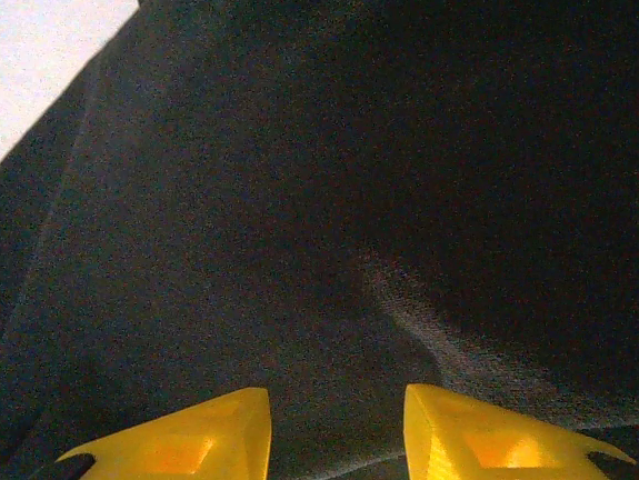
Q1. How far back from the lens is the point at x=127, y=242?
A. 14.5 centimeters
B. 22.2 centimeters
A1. A

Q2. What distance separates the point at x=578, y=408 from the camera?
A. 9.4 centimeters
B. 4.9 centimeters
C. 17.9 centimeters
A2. A

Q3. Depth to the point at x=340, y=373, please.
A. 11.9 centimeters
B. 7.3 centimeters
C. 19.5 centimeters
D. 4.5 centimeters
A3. A

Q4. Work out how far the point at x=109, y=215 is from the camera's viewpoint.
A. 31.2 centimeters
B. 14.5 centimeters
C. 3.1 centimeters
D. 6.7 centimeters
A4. B

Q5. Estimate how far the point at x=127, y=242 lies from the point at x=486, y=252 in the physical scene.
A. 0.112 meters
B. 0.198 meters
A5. A

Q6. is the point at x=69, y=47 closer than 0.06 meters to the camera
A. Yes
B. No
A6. B

